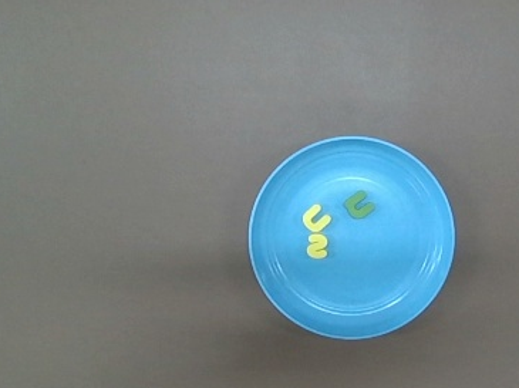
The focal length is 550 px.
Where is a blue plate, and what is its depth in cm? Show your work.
Position in the image: (351, 266)
Edges: (249, 238), (454, 238)
Apparent span = 454 - 249 = 205 px
Actual span: about 19.7 cm
Distance from the camera = focal length * actual span / apparent span = 550 * 19.7 / 205 = 52.9 cm
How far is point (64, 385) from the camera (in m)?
0.568
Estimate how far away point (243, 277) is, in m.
0.557
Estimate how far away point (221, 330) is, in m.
0.564
